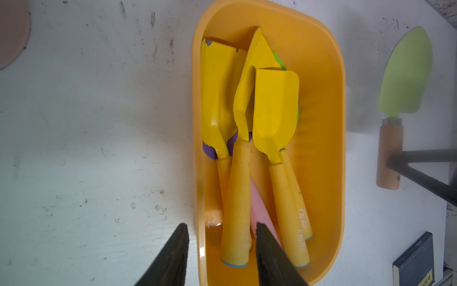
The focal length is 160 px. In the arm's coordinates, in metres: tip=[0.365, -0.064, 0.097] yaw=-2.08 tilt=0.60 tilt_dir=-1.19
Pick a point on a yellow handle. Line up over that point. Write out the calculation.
Yellow handle: at (235, 210)
Going straight down, the gripper lands at: (193, 189)
Offset right in the picture: about 0.028 m
Offset up in the picture: about -0.009 m
Picture right, in the arm's axes = (cos(yaw), sin(yaw)) = (cos(-2.08), sin(-2.08)) = (-0.487, -0.873)
Picture up, in the arm's axes = (-sin(yaw), cos(yaw)) = (0.873, -0.487)
Move = offset right * picture right + offset up * picture up = 0.028 * (-0.487, -0.873) + (-0.009) * (0.873, -0.487) = (-0.021, -0.020) m
New position = tip + move = (0.365, -0.064) + (-0.021, -0.020) = (0.344, -0.084) m
Length of the move = sqrt((-0.021)^2 + (-0.020)^2) = 0.029 m
Lined up to begin with (within 0.02 m)? 0.029 >= 0.02, so no
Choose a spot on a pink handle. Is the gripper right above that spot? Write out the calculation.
Pink handle: at (258, 208)
Going straight down, the gripper lands at: (193, 189)
Offset right in the picture: about 0.063 m
Offset up in the picture: about -0.019 m
Picture right, in the arm's axes = (cos(yaw), sin(yaw)) = (cos(-2.08), sin(-2.08)) = (-0.487, -0.873)
Picture up, in the arm's axes = (-sin(yaw), cos(yaw)) = (0.873, -0.487)
Move = offset right * picture right + offset up * picture up = 0.063 * (-0.487, -0.873) + (-0.019) * (0.873, -0.487) = (-0.047, -0.046) m
New position = tip + move = (0.365, -0.064) + (-0.047, -0.046) = (0.318, -0.110) m
Length of the move = sqrt((-0.047)^2 + (-0.046)^2) = 0.066 m
Lined up (within 0.02 m)? 0.066 >= 0.02, so no
